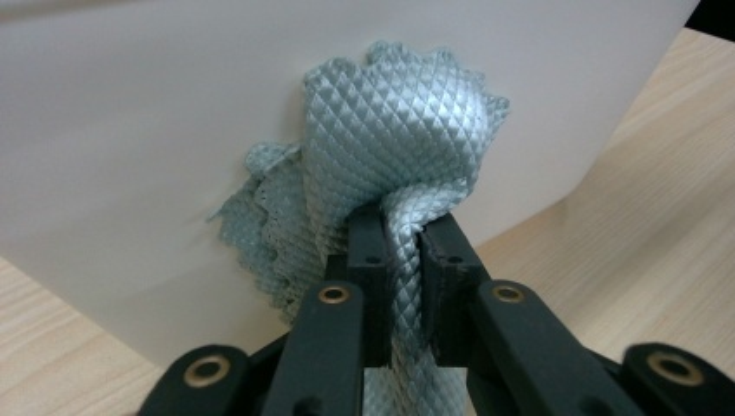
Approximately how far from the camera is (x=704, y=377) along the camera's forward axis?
52 millimetres

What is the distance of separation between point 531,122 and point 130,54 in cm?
14.4

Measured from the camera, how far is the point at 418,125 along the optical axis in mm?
87

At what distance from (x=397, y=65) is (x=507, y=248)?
14.6cm

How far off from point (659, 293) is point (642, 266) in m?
0.016

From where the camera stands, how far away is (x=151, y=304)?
0.336 feet

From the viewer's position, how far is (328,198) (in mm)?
94

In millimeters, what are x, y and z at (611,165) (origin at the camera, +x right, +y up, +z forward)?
(160, 27, 242)

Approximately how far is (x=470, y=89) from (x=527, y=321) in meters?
0.057

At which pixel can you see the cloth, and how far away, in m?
[408, 130], 0.087 m

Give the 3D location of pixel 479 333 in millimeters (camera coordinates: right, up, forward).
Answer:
(22, -25, 74)

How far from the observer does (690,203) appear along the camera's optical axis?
0.721 feet

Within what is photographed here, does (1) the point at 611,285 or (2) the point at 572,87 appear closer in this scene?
(2) the point at 572,87

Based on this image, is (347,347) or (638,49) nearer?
(347,347)

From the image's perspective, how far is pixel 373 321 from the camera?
0.078 m

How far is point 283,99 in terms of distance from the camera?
0.082 metres

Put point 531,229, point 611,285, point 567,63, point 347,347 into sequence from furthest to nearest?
1. point 531,229
2. point 611,285
3. point 567,63
4. point 347,347

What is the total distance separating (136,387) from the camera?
16.0 cm
